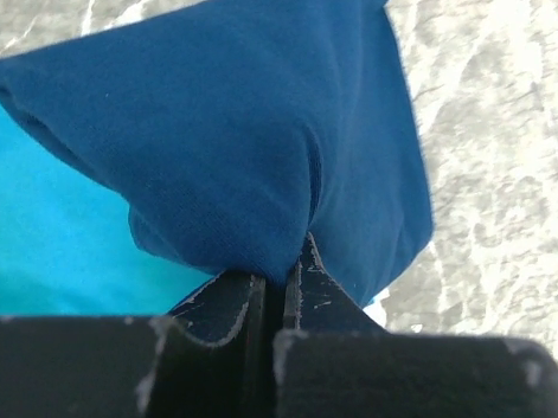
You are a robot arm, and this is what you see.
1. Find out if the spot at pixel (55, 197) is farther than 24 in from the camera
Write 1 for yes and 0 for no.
0
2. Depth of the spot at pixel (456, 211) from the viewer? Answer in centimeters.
34.6 cm
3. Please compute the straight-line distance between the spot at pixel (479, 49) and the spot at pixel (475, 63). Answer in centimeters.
1.2 cm
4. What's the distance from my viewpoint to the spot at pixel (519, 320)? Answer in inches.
13.9 in
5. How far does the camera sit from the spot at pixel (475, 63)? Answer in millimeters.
348 mm
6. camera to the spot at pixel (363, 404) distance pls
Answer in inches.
1.2 in
